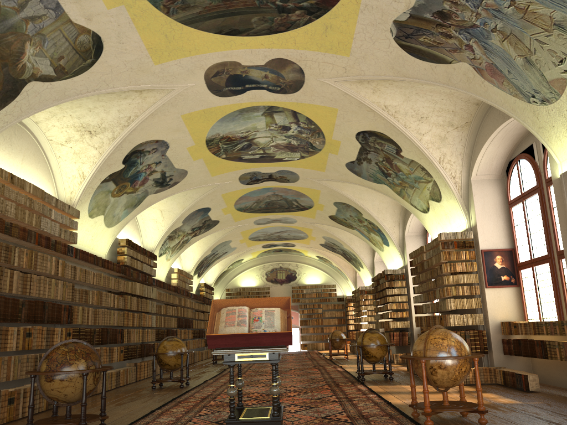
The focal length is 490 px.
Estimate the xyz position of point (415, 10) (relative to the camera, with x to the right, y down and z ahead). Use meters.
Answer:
(2.31, -3.72, 8.63)

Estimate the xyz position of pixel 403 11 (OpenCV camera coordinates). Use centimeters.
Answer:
(214, -377, 876)

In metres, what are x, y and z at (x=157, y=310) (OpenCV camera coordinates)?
(-5.29, 3.69, 20.62)

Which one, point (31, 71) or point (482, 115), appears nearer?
point (31, 71)

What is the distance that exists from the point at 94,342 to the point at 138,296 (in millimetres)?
4842

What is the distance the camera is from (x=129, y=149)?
13.6 metres

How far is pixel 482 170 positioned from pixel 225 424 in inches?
368

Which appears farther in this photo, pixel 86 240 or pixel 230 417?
pixel 86 240

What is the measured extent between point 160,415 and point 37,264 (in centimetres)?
460

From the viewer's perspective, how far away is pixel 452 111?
40.1ft

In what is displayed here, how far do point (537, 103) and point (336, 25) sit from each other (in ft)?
13.1

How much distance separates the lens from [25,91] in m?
9.32

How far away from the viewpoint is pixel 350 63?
35.7 feet

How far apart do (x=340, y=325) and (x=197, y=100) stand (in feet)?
92.0

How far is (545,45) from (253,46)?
5708 millimetres

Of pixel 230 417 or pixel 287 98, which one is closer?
pixel 230 417

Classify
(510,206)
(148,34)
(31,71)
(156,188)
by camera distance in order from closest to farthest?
1. (31,71)
2. (148,34)
3. (510,206)
4. (156,188)

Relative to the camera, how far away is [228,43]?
1049cm

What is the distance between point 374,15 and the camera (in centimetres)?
912

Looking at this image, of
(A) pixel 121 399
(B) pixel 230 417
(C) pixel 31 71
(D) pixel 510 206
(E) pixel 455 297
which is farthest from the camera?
(E) pixel 455 297

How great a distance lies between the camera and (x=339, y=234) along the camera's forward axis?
91.6 ft

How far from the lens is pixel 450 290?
12594mm

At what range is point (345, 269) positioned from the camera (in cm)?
3623
